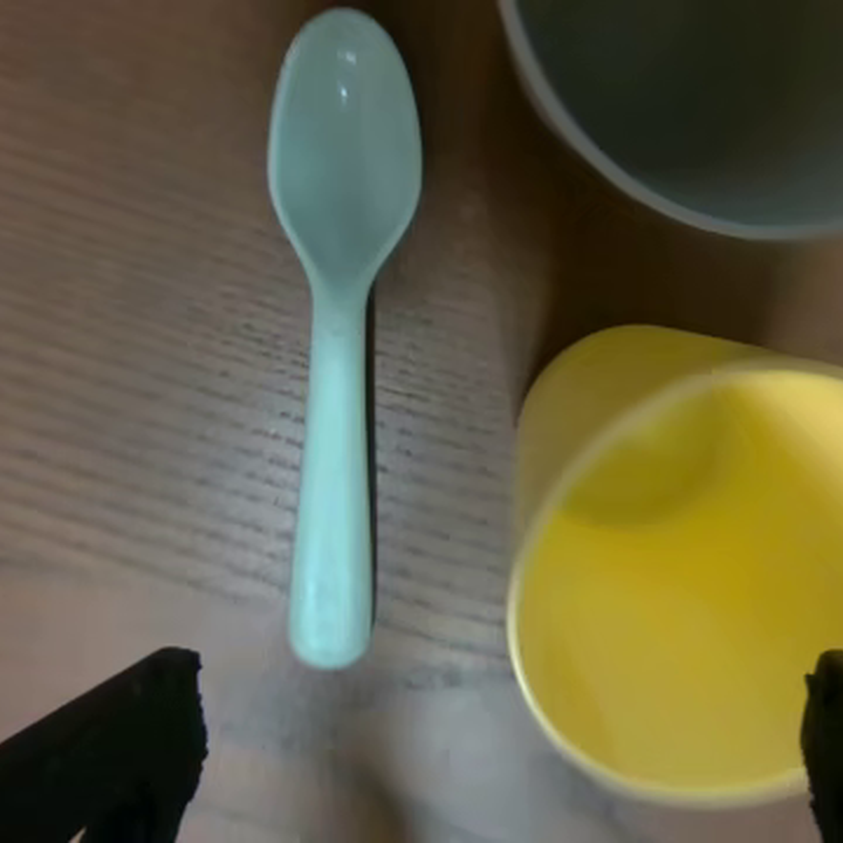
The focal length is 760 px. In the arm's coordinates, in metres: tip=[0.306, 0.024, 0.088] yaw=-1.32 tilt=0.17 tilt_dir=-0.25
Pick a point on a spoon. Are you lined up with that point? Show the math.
Spoon: at (343, 129)
Going straight down, the gripper lands at: (454, 435)
Gap right in the image ~ -0.025 m
Gap up in the image ~ 0.072 m
Image right, in the arm's axes = (cos(yaw), sin(yaw)) = (cos(-1.32), sin(-1.32)) = (0.248, -0.969)
Image up, in the arm's axes = (-sin(yaw), cos(yaw)) = (0.969, 0.248)
Move = gap right * image right + gap up * image up = -0.025 * (0.248, -0.969) + 0.072 * (0.969, 0.248) = (0.064, 0.042) m
Target = tip + move = (0.306, 0.024) + (0.064, 0.042) = (0.370, 0.066) m
Length of the move = sqrt(0.064**2 + 0.042**2) = 0.077 m
Lined up (within 0.02 m)? 0.077 >= 0.02, so no
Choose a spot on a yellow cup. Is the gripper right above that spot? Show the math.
Yellow cup: at (745, 499)
Going straight down, the gripper lands at: (454, 435)
Gap right in the image ~ 0.070 m
Gap up in the image ~ -0.012 m
Image right, in the arm's axes = (cos(yaw), sin(yaw)) = (cos(-1.32), sin(-1.32)) = (0.248, -0.969)
Image up, in the arm's axes = (-sin(yaw), cos(yaw)) = (0.969, 0.248)
Move = gap right * image right + gap up * image up = 0.070 * (0.248, -0.969) + (-0.012) * (0.969, 0.248) = (0.006, -0.071) m
Target = tip + move = (0.306, 0.024) + (0.006, -0.071) = (0.312, -0.047) m
Length of the move = sqrt(0.006**2 + (-0.071)**2) = 0.071 m
Lined up (within 0.02 m)? 0.071 >= 0.02, so no
